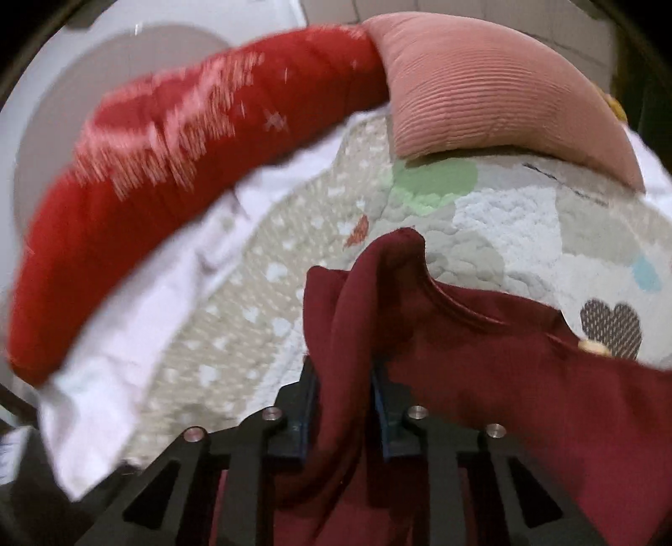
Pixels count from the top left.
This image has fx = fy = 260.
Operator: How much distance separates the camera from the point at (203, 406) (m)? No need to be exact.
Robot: 0.15 meters
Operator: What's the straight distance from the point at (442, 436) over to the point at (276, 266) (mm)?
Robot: 167 millimeters
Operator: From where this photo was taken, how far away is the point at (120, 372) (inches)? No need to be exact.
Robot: 7 inches
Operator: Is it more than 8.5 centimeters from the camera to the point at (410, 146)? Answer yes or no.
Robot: yes
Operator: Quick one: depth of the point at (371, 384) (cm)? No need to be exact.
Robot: 10 centimeters
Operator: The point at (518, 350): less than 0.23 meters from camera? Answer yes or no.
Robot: yes
